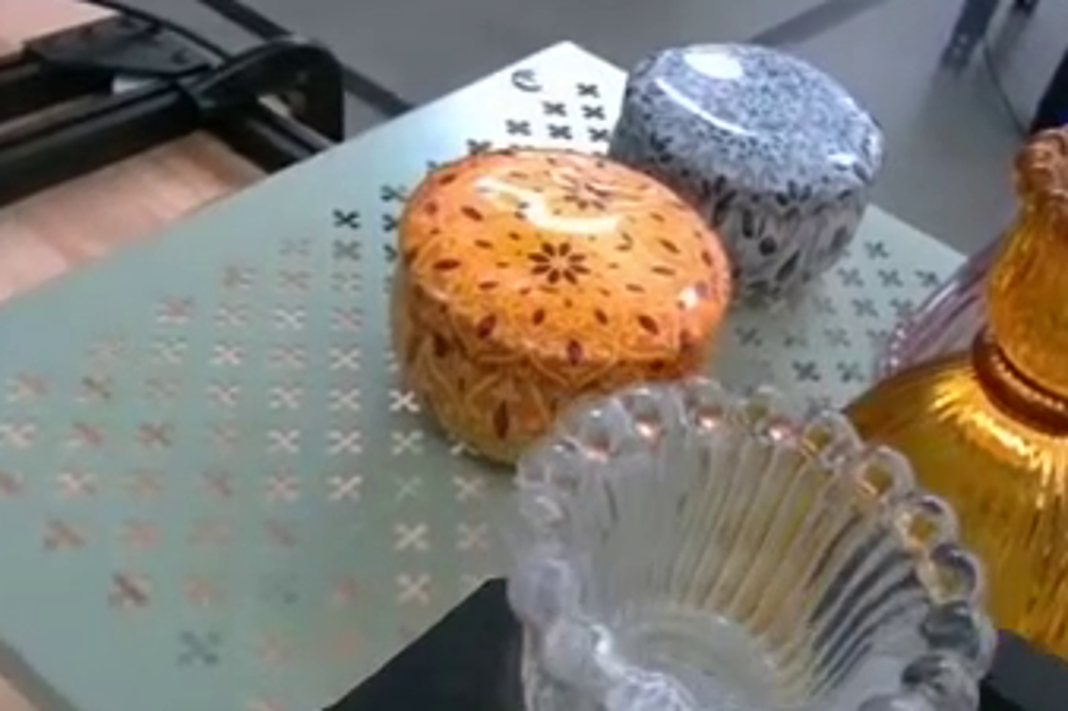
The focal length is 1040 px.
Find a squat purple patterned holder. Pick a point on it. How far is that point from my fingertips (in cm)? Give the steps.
Where the fingertips would meet: pixel (717, 641), depth ≈ 10.9 cm
Squat purple patterned holder: pixel (740, 131), depth ≈ 22.6 cm
Ahead = object depth - fingertip depth = 22.6 - 10.9 = 11.7 cm
Right of the fingertips ≈ 1.7 cm
Down from the fingertips ≈ -9.2 cm
Total distance = √(ahead² + right² + down²) = √(11.7² + 1.7² + (-9.2)²) = 15.0 cm
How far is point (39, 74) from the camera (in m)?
0.47
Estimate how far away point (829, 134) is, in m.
0.23
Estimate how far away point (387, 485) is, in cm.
19.0
